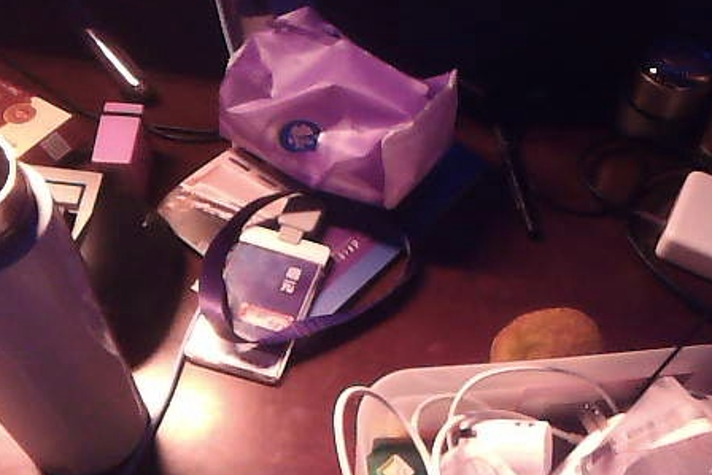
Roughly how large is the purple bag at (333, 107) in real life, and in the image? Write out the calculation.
Physical size ≈ 14.8 cm
Edge pixels: (231, 62), (440, 154)
Size in the image = √((440 - 231)² + (154 - 62)²) = 228 px
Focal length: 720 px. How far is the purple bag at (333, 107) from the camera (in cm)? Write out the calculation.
Depth = focal length × physical size / size in the image = 720 × 14.8 / 228 = 46.7 cm
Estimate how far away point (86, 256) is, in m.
0.418
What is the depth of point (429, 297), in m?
0.493
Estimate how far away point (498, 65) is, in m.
0.614
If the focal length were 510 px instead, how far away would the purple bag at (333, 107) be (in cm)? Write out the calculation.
Depth = focal length × physical size / size in the image = 510 × 14.8 / 228 = 33.1 cm
